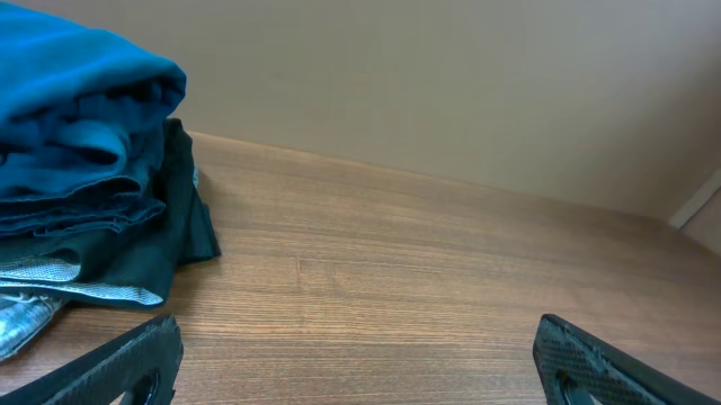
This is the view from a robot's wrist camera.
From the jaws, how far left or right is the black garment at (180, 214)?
145mm to the left

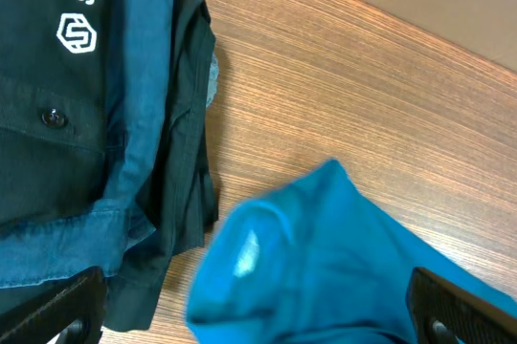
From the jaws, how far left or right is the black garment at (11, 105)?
132mm to the left

